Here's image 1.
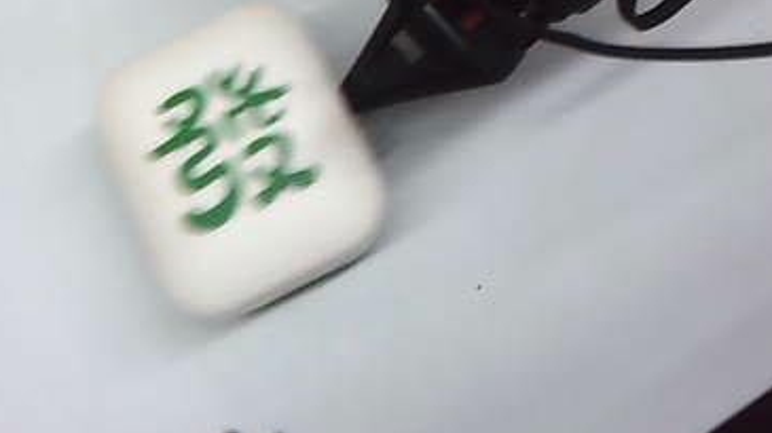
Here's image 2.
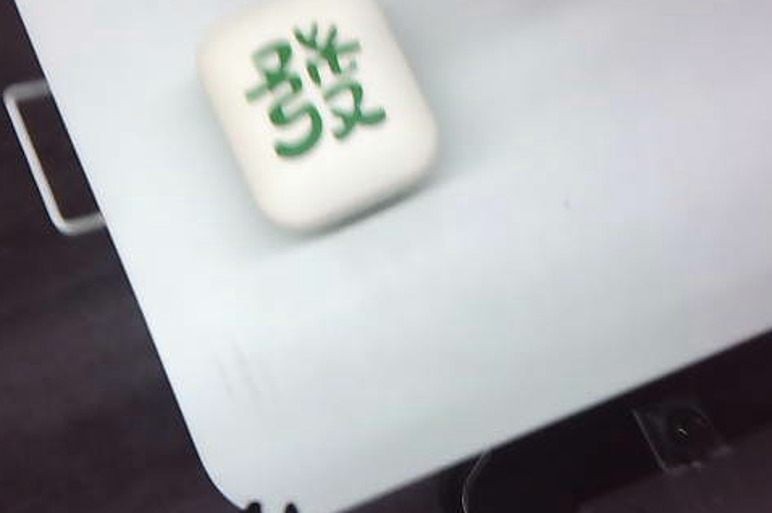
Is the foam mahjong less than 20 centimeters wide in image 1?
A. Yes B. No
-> A. Yes
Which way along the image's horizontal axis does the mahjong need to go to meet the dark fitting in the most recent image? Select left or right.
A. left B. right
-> B. right
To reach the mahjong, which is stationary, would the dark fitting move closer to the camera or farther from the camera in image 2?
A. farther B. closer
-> B. closer
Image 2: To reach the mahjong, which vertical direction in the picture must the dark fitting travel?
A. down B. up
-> B. up
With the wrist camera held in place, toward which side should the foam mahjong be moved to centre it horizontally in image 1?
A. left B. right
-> B. right
